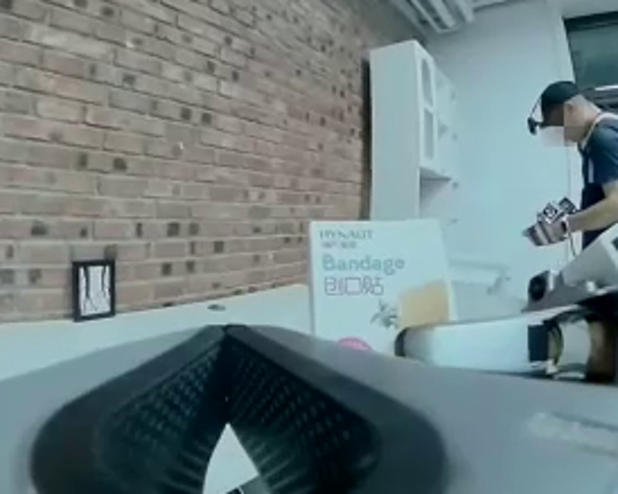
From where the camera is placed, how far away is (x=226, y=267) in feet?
3.756

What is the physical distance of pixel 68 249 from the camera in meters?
0.703

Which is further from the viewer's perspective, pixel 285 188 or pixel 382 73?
pixel 382 73

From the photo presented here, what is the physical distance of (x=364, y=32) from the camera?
1.799 m

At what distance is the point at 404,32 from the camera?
7.766 feet

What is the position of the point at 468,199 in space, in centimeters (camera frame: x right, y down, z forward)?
(123.9, -32.3, 263.6)

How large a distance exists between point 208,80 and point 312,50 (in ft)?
2.181

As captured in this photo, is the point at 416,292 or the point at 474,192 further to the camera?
the point at 474,192

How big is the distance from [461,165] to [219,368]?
9.048 ft

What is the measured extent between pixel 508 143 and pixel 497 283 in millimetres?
1406

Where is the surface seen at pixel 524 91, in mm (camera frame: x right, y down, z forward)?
(1720, -1078, 2347)

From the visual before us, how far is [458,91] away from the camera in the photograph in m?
2.598

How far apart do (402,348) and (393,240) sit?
6.5 centimetres

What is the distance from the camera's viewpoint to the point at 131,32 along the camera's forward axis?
71.4 cm

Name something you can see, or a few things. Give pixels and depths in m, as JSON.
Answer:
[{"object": "box", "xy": [364, 278], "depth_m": 0.216}]

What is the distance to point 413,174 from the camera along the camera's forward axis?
65.76 inches

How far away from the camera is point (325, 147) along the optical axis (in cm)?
154.2

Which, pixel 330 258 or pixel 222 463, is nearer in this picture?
pixel 330 258
